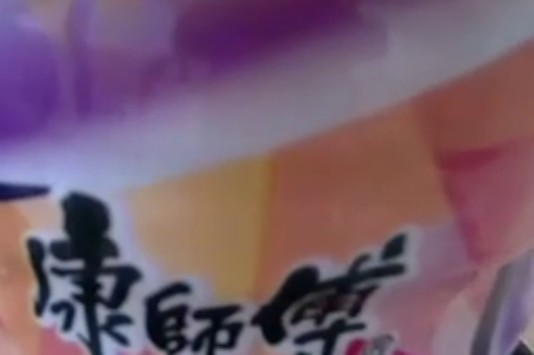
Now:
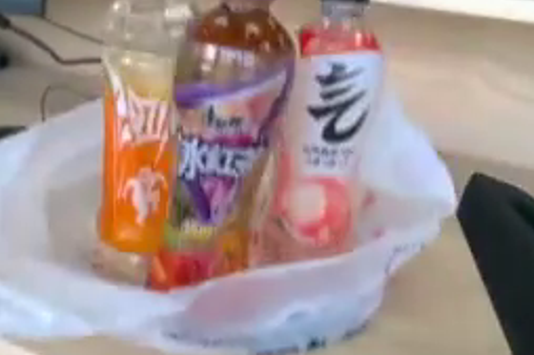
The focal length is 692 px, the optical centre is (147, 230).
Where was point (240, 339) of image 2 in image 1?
out of view
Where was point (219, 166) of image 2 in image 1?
out of view
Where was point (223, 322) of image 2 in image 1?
out of view
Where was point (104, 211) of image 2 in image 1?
out of view
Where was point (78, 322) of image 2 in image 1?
out of view
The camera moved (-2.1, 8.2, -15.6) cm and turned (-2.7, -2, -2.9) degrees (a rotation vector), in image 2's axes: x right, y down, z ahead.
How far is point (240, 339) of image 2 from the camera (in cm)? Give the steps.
Match in image 1: out of view, so can't triangulate
Depth ≈ 40.4 cm
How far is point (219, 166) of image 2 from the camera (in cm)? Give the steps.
Match in image 1: out of view, so can't triangulate
Depth ≈ 36.3 cm
